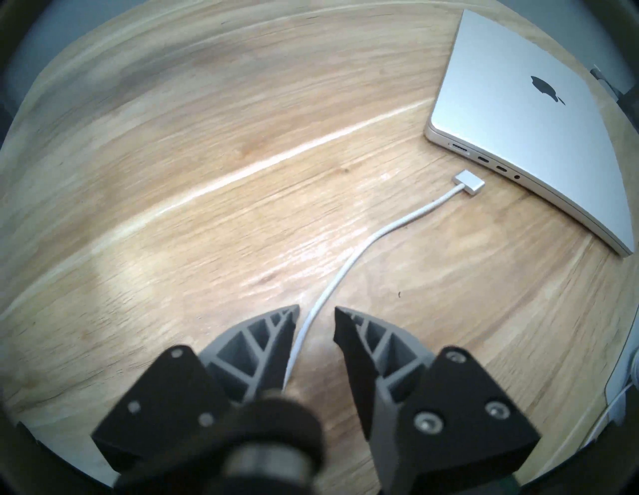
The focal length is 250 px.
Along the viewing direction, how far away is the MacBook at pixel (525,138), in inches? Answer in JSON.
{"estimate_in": 6.2}
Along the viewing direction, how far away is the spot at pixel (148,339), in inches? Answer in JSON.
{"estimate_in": 4.6}
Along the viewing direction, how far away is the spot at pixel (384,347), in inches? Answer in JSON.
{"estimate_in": 3.2}
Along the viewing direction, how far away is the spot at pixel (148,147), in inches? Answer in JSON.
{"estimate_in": 6.5}
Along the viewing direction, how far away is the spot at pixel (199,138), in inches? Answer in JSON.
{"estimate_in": 6.6}
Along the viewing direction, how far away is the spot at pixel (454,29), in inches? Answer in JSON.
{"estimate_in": 10.1}
